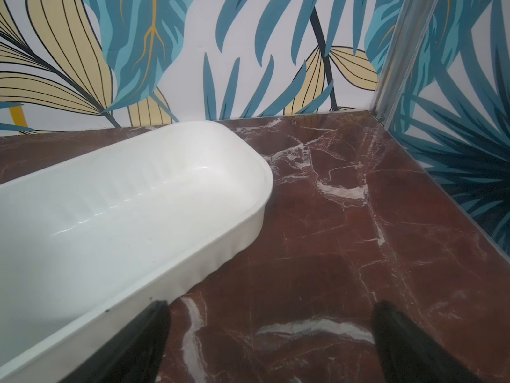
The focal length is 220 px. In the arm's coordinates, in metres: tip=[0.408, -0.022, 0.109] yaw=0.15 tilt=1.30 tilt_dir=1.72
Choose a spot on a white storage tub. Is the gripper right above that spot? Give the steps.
White storage tub: at (99, 236)
Going straight down, the gripper lands at: (269, 364)
Gap right in the image ≈ -0.188 m
Gap up in the image ≈ 0.103 m
Image right, in the arm's axes = (cos(yaw), sin(yaw)) = (cos(0.15), sin(0.15)) = (0.989, 0.149)
Image up, in the arm's axes = (-sin(yaw), cos(yaw)) = (-0.149, 0.989)
Move = gap right * image right + gap up * image up = -0.188 * (0.989, 0.149) + 0.103 * (-0.149, 0.989) = (-0.201, 0.074) m
Target = tip + move = (0.408, -0.022) + (-0.201, 0.074) = (0.207, 0.052) m
Length of the move = sqrt((-0.201)^2 + 0.074^2) = 0.214 m
Lined up (within 0.02 m)? 0.214 >= 0.02, so no
